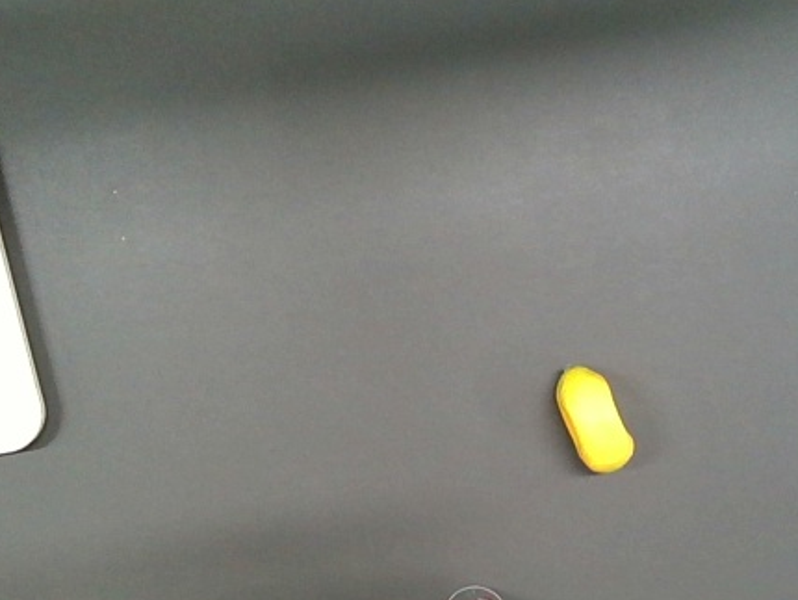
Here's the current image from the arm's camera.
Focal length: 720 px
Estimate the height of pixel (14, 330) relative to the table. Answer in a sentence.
Its height is 0.000 m.
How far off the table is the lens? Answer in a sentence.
The camera is at 0.575 m.
